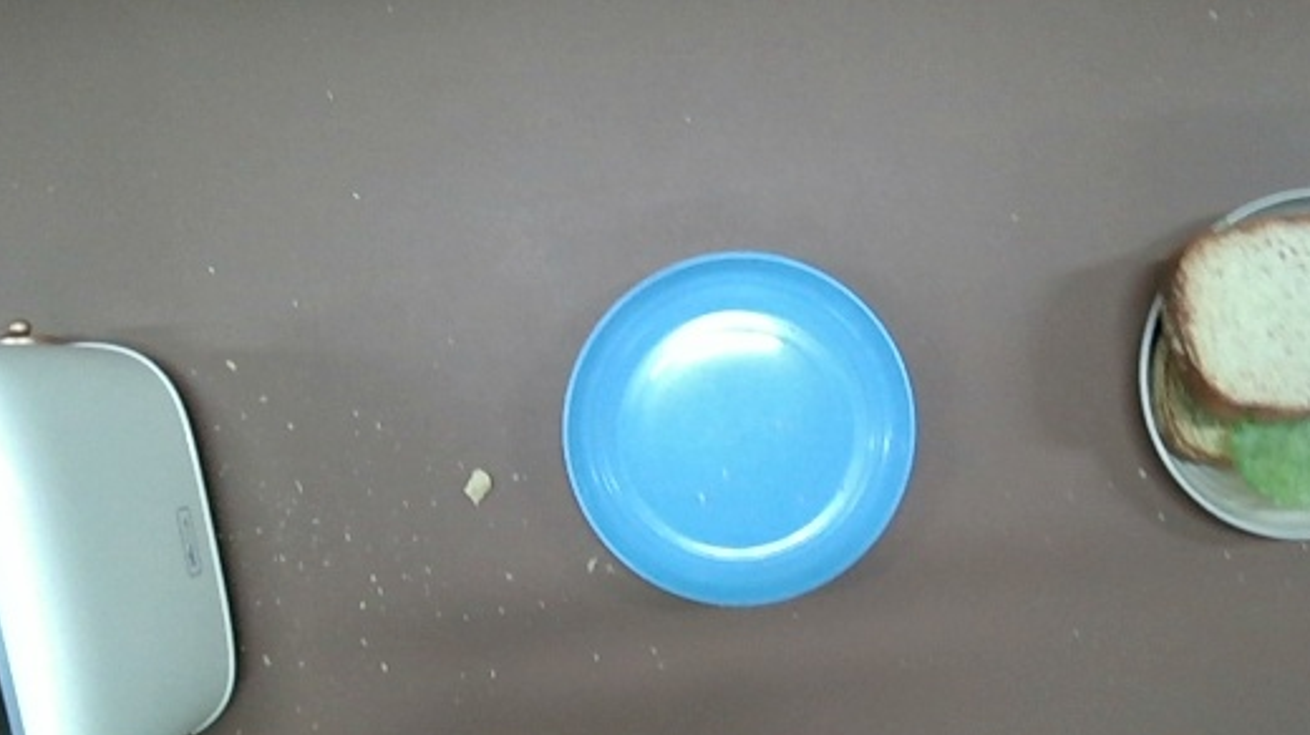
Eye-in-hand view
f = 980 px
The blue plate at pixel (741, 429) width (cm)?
19.7

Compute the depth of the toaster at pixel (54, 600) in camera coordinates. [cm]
42.0

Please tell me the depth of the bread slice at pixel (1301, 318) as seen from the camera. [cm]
52.8

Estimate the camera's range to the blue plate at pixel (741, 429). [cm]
56.6

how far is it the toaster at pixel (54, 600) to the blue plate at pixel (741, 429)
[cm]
34.9

